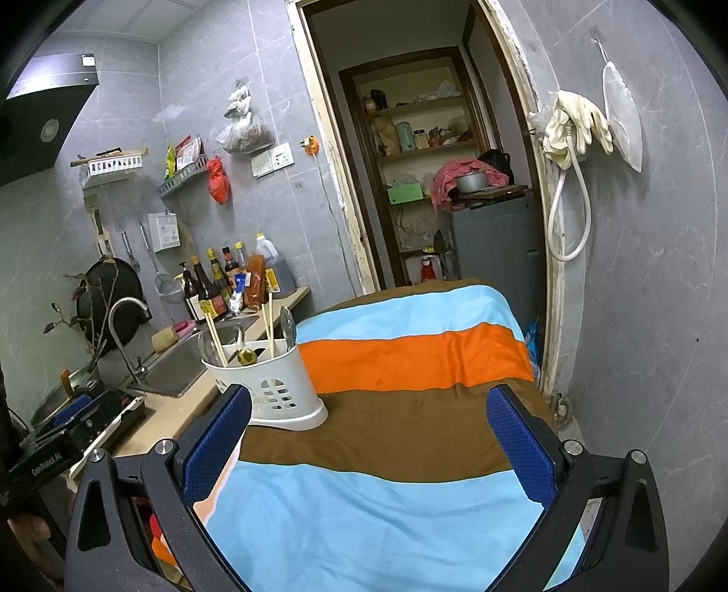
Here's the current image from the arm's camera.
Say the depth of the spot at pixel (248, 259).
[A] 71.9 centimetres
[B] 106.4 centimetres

B

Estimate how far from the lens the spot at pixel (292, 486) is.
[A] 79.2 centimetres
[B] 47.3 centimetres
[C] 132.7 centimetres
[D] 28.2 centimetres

D

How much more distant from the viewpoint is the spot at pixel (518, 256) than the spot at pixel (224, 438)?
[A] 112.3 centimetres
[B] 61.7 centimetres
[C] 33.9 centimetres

A

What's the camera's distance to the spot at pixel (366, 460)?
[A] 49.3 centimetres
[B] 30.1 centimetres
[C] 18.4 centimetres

B

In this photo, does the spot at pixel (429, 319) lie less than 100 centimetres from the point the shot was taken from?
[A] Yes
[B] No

A

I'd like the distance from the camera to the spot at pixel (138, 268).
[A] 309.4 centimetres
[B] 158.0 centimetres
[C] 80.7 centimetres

C

